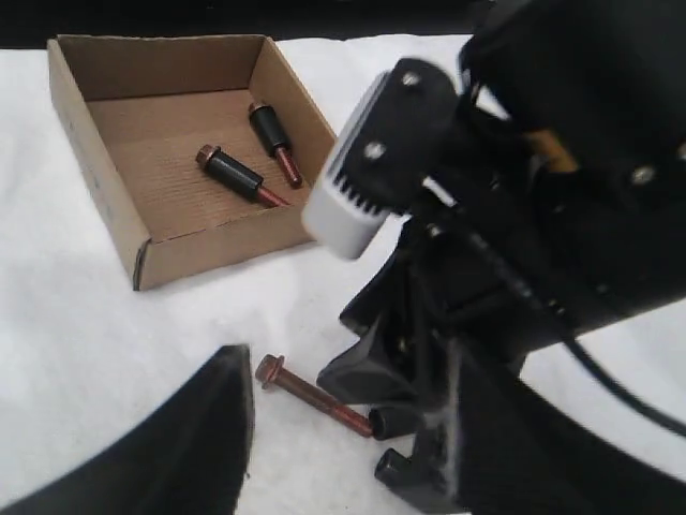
width of the cardboard box?
1) 8.5cm
2) 15.9cm
3) 4.5cm
=> 2)
